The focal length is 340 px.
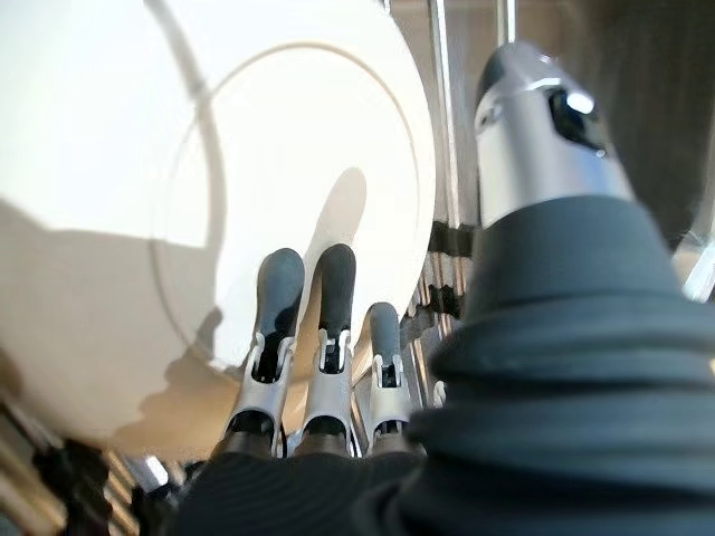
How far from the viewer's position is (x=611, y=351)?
4.6 cm

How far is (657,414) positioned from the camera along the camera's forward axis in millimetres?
43

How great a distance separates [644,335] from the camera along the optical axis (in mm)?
46

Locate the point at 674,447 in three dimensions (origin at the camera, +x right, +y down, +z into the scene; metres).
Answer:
(0.038, 0.021, 0.041)

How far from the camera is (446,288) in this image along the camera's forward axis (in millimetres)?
234

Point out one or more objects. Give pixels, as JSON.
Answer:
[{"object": "plate", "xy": [168, 190]}]

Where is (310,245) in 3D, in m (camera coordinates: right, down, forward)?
(-0.017, -0.012, 0.134)

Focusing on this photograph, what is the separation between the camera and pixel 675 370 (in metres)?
0.045

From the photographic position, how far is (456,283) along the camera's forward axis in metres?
0.227

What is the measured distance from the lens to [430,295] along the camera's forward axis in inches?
9.57

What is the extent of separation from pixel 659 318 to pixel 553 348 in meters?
0.014

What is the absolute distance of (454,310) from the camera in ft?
0.790

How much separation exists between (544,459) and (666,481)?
0.013m
